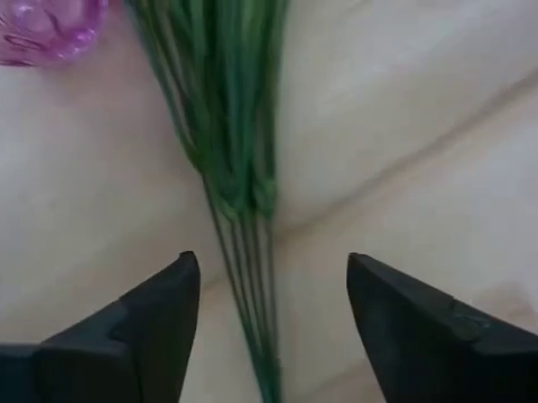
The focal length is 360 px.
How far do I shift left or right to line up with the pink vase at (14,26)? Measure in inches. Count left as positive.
+3.0
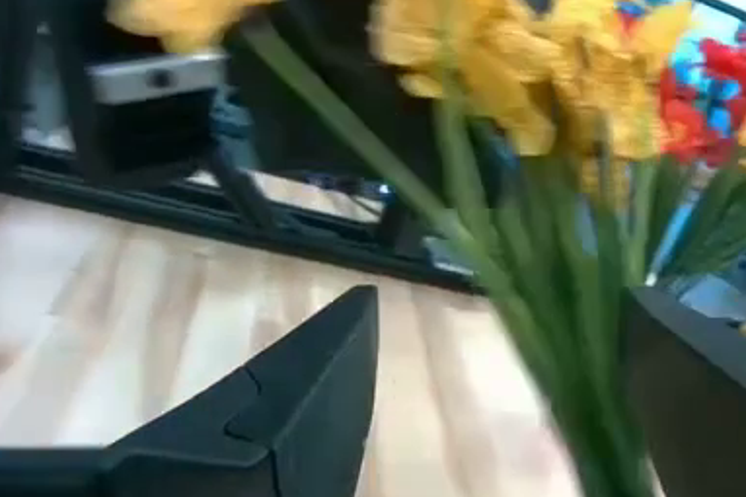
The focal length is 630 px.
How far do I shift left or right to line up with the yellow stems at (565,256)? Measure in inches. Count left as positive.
-0.5
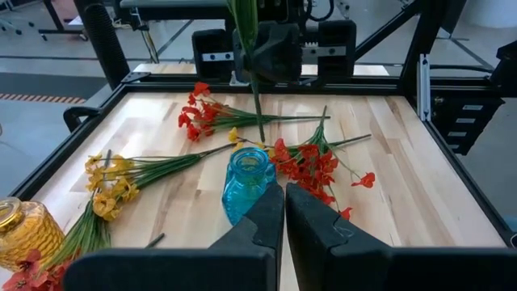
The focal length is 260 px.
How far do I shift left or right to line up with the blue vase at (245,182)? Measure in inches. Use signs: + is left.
+1.1
